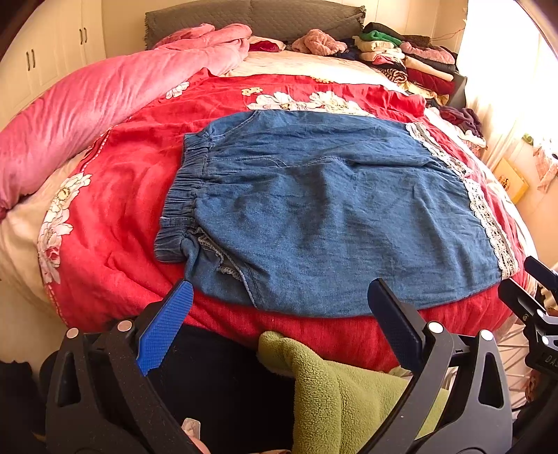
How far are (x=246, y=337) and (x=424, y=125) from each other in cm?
59.7

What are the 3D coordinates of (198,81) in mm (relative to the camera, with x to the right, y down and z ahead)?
(-246, -432, 524)

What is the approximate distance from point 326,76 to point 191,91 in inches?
22.09

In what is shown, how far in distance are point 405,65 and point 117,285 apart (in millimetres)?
2054

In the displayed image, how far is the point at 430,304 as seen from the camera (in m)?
0.168

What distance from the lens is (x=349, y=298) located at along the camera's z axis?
0.171 m

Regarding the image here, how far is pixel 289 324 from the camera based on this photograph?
6.67 inches

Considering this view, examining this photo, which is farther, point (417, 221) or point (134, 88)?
point (134, 88)

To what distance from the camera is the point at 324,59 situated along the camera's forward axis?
3.772 ft

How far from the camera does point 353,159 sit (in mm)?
265

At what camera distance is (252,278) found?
0.539 ft

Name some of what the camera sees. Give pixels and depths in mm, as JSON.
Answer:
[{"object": "denim pants", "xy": [314, 209], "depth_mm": 216}]

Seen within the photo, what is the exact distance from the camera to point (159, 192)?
22.6 cm

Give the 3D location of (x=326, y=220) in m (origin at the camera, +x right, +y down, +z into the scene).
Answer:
(0.047, -0.002, 0.210)

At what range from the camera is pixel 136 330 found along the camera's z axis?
6.2 cm

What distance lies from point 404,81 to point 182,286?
6.252 feet

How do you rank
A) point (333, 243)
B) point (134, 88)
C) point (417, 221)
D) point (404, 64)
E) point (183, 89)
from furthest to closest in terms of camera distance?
point (404, 64), point (183, 89), point (134, 88), point (417, 221), point (333, 243)

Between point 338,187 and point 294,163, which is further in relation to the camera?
point 294,163
